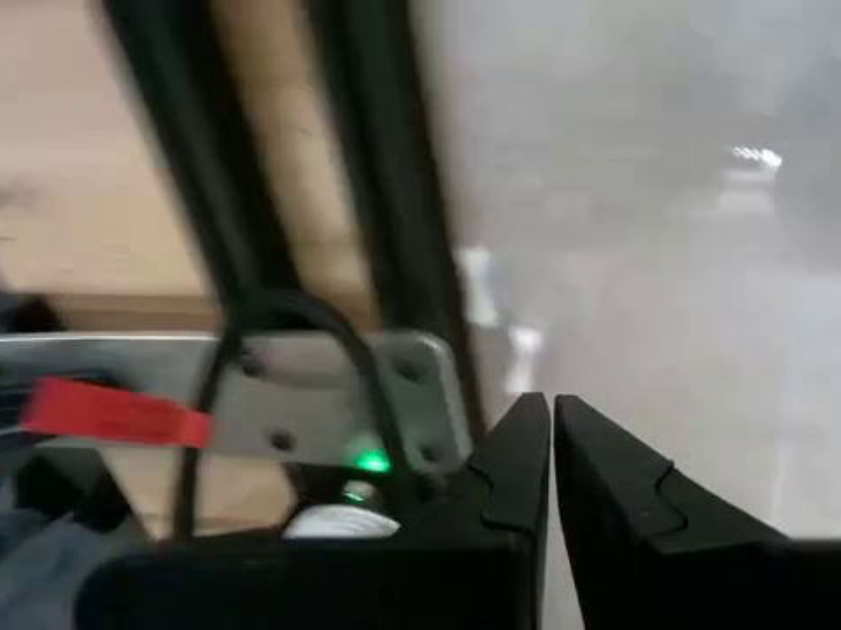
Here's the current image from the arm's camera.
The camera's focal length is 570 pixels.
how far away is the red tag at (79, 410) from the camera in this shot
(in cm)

14.6 cm, roughly.

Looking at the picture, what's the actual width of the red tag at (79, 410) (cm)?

Close to 1.3 cm.

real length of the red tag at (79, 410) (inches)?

1.9 in end to end.

